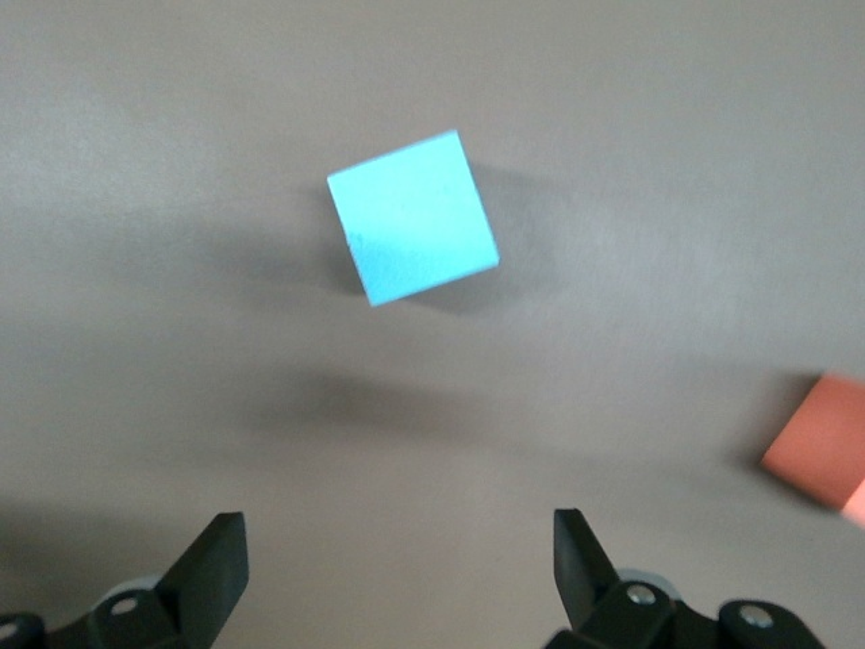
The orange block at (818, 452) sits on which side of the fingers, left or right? Right.
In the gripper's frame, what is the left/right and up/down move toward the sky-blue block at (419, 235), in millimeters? 5 mm right, then 91 mm up.
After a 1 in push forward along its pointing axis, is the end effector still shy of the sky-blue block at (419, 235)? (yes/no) Yes.
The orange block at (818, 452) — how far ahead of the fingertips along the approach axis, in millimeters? Approximately 93 mm.
